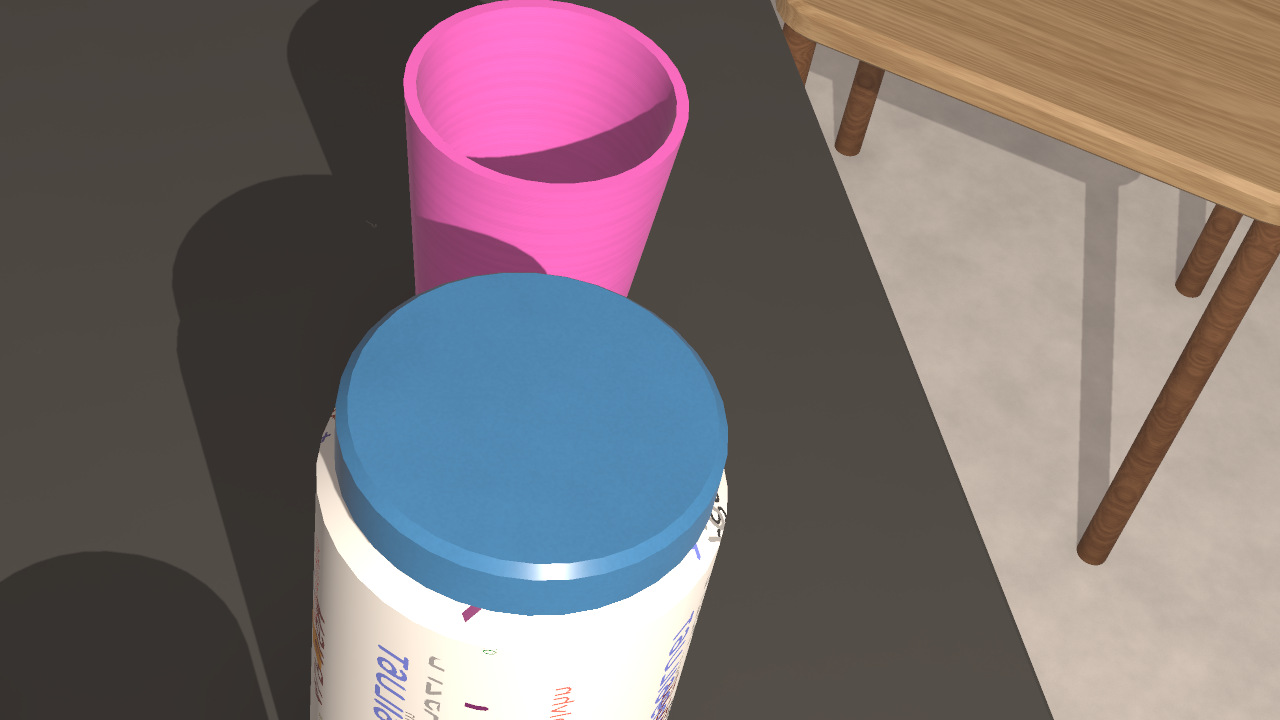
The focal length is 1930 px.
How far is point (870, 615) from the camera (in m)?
0.512
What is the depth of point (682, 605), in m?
0.354
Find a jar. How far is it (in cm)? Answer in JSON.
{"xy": [514, 508], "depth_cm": 33.5}
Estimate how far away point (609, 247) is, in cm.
46.5
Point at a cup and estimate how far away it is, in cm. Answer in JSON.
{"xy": [538, 126], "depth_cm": 50.8}
